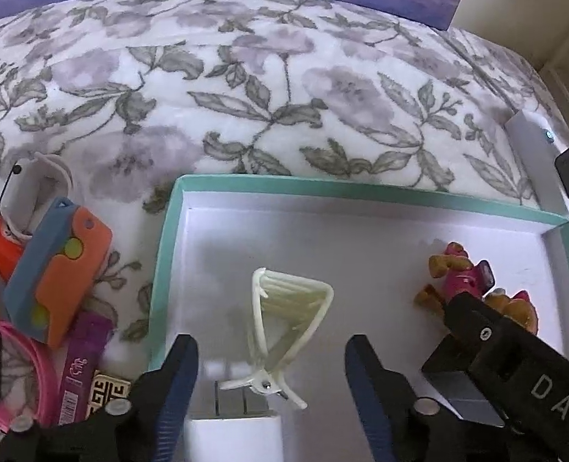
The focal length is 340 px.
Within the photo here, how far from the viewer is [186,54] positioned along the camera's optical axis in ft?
0.748

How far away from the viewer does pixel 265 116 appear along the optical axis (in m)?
0.221

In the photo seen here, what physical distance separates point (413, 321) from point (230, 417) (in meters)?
0.112

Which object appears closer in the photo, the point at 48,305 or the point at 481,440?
the point at 481,440

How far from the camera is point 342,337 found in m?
0.167

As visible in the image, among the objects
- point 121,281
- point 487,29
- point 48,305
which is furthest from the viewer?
point 487,29

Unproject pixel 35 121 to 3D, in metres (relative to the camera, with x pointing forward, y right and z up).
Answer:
(0.194, -0.185, 0.087)

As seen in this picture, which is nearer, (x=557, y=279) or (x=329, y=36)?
(x=557, y=279)

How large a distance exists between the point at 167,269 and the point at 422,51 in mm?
327

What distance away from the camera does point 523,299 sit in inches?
5.61

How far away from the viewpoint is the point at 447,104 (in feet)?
0.858

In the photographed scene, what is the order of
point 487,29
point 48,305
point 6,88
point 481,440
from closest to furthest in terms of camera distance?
point 481,440 → point 48,305 → point 6,88 → point 487,29

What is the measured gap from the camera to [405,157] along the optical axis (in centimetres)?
22.8

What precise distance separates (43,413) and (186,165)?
16.2cm

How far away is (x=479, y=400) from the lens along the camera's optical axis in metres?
0.128

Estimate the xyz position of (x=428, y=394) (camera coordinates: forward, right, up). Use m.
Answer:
(0.160, 0.082, -0.089)

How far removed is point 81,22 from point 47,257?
279 mm

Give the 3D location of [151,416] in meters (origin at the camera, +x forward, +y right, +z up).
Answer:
(0.071, -0.033, -0.046)

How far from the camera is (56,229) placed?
0.439 feet

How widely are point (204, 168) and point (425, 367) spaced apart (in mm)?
171

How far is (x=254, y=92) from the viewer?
0.752ft

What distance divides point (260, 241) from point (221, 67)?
14.7 cm

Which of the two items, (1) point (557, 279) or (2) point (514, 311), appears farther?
(1) point (557, 279)
